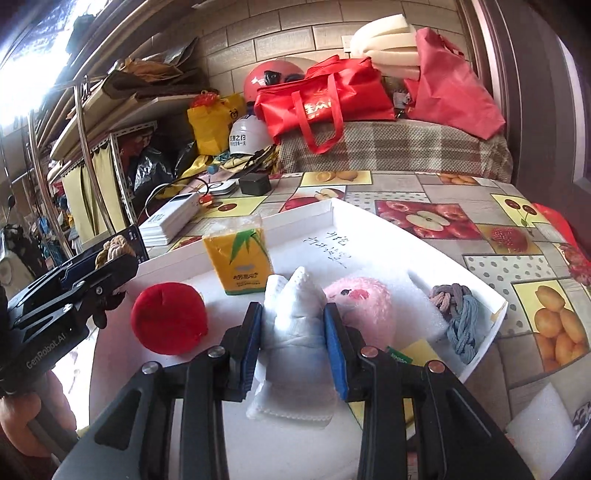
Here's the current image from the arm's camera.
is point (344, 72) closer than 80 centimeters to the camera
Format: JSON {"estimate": true}
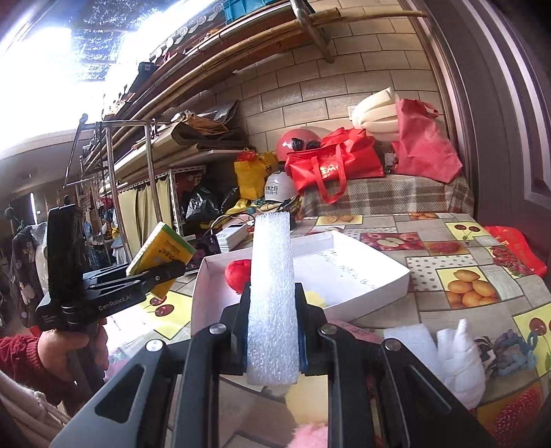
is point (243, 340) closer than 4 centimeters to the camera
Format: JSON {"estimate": false}
